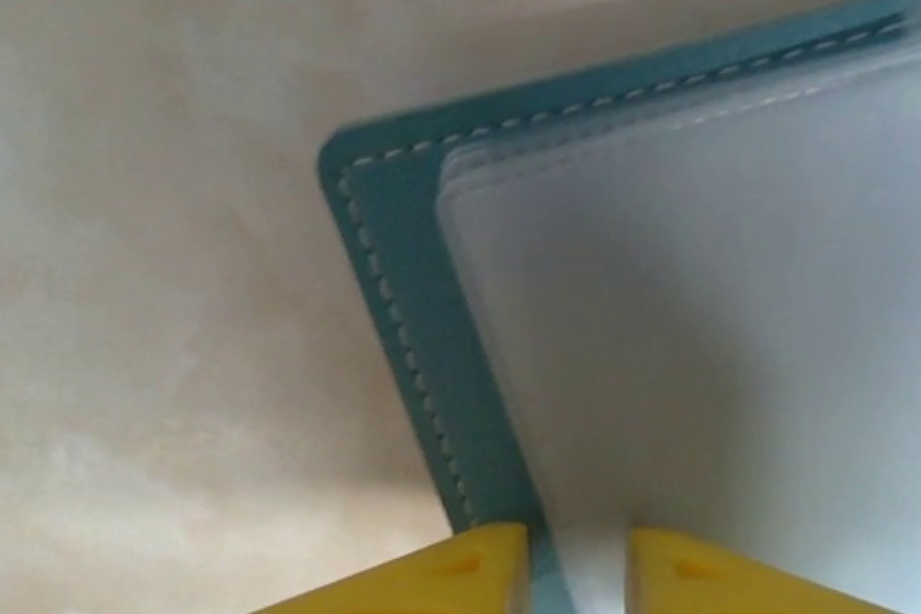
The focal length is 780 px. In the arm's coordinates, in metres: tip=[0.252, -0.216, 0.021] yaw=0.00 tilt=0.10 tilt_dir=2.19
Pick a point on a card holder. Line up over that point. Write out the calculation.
Card holder: at (836, 294)
Going straight down, the gripper lands at: (578, 554)
Offset right in the image ~ 0.028 m
Offset up in the image ~ 0.034 m
Image right, in the arm's axes = (cos(yaw), sin(yaw)) = (cos(0.00), sin(0.00)) = (1.000, 0.000)
Image up, in the arm's axes = (-sin(yaw), cos(yaw)) = (0.000, 1.000)
Move = offset right * image right + offset up * image up = 0.028 * (1.000, 0.000) + 0.034 * (0.000, 1.000) = (0.028, 0.034) m
Goal = tip + move = (0.252, -0.216) + (0.028, 0.034) = (0.280, -0.182) m
Distance to move = sqrt(0.028**2 + 0.034**2) = 0.044 m
Lined up to begin with (within 0.02 m)? 0.044 >= 0.02, so no
